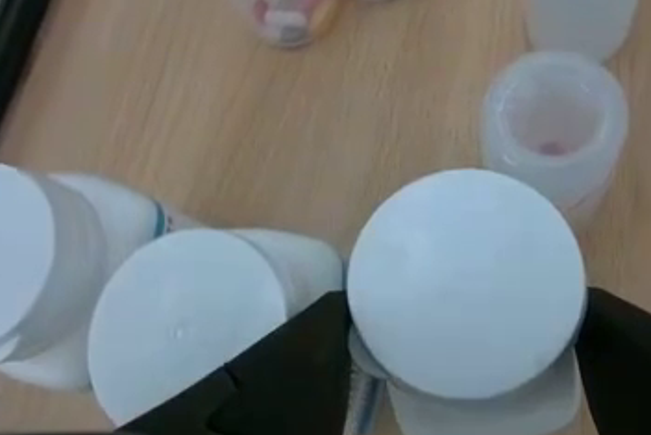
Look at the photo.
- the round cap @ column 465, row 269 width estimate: 3.8 cm
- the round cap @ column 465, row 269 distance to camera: 9.8 cm
